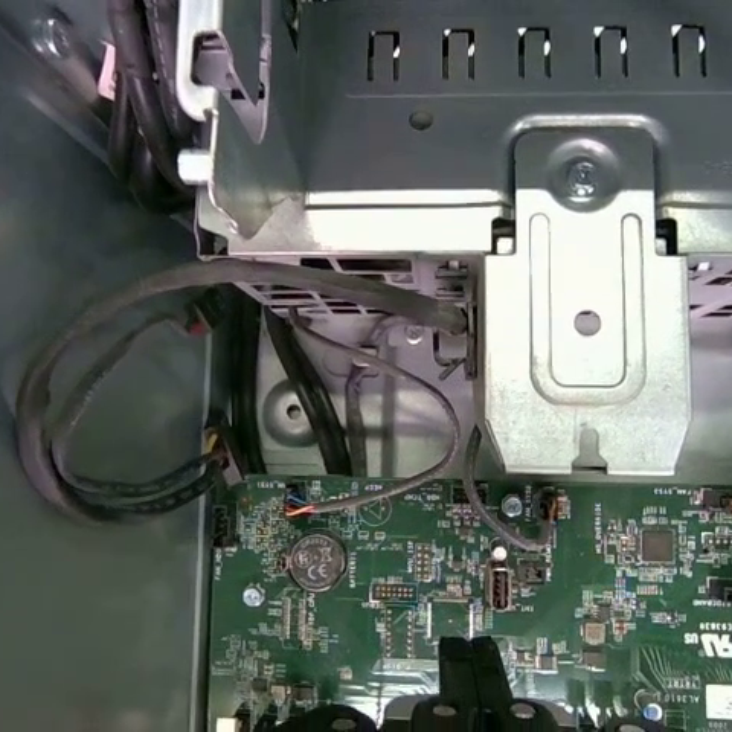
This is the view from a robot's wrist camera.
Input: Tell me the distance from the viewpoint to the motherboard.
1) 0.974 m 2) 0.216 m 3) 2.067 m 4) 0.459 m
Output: 2
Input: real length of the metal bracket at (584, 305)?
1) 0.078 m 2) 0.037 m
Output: 1
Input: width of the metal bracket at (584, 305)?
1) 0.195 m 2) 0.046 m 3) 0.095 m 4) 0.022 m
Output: 2
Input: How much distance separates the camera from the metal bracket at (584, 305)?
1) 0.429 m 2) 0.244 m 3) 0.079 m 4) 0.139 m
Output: 4
